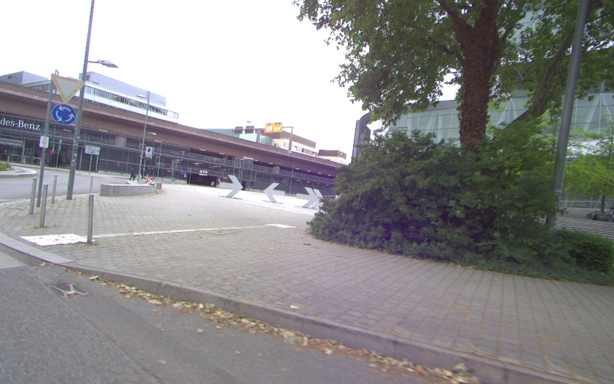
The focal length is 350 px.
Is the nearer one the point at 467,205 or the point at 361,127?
the point at 467,205

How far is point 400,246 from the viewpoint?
29.7 feet

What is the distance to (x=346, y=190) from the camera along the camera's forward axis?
1108cm

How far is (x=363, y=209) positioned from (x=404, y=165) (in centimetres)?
183

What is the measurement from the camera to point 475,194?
9.47m

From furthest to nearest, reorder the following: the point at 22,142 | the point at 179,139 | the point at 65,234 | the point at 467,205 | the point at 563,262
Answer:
the point at 179,139
the point at 22,142
the point at 467,205
the point at 563,262
the point at 65,234

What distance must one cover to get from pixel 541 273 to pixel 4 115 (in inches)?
3083

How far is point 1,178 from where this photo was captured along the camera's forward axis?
20.1 meters

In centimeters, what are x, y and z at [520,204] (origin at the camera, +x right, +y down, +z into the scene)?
(555, 31, 882)

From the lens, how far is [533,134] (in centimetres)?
985

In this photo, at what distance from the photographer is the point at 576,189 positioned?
29.5 meters

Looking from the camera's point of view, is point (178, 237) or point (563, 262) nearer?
point (178, 237)

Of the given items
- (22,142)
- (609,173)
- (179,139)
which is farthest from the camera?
(179,139)

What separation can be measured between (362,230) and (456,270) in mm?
2910

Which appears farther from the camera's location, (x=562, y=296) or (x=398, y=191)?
(x=398, y=191)

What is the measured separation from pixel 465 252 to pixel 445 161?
8.60 ft

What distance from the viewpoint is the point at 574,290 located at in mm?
6831

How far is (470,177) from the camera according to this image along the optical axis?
10.1m

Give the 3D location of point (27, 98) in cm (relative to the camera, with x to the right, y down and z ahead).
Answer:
(-4479, -1434, 5720)

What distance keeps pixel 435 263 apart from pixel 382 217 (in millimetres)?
2126

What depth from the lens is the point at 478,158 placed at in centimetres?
1104

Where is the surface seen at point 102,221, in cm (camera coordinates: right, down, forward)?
(-538, 75, 927)

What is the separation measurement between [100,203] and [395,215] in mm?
10914
